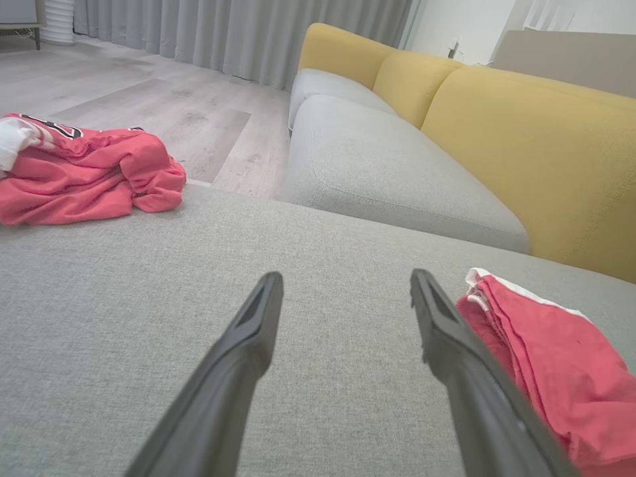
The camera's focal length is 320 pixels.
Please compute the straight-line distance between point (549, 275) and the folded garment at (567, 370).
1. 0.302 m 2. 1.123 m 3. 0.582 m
1
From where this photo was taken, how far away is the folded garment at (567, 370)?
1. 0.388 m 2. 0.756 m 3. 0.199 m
3
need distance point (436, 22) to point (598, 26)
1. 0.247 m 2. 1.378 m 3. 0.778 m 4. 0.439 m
2
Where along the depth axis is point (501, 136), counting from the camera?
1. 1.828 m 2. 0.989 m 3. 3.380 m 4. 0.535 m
2
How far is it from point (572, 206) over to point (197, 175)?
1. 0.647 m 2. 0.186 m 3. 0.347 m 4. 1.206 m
4
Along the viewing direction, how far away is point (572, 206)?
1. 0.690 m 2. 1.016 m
1
